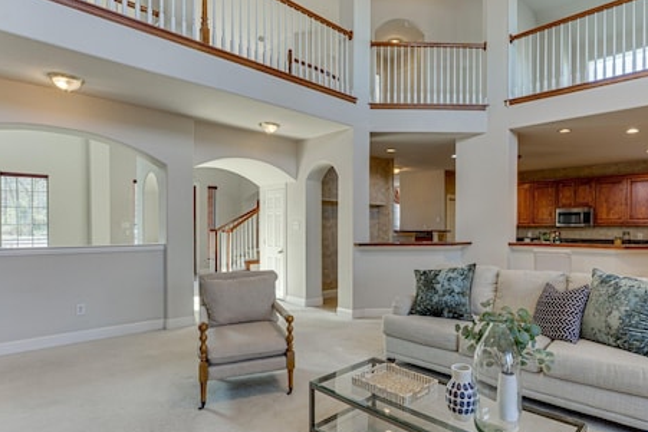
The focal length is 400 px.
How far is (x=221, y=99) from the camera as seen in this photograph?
14.6 feet

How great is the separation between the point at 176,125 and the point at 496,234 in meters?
4.39

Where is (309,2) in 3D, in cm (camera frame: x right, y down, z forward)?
(-20, -385, 742)

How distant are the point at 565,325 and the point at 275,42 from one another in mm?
6602

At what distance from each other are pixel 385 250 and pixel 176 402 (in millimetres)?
3220

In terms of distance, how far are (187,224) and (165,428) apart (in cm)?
304

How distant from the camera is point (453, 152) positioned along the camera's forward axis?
6.97 metres

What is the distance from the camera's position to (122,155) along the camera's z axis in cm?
828

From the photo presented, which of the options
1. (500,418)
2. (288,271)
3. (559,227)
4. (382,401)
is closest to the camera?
(500,418)

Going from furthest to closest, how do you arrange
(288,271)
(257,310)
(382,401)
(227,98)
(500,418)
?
1. (288,271)
2. (227,98)
3. (257,310)
4. (382,401)
5. (500,418)

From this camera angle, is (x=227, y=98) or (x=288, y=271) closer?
(x=227, y=98)

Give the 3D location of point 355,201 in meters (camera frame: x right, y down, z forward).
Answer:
(0.47, -0.19, 5.47)

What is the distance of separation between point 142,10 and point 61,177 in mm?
6092

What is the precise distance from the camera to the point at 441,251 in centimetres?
541

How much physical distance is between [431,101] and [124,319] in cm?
491

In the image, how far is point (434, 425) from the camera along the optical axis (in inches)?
71.3

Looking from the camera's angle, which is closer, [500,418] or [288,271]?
[500,418]

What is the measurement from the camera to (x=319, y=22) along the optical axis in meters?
5.17

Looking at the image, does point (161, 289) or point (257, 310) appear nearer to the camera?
point (257, 310)

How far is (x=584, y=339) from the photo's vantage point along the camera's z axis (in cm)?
260

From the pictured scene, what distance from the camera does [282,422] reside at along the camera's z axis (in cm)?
256

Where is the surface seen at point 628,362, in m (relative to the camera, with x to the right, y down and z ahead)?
(1.83, 0.88, 2.12)

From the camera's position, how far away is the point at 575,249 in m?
4.41
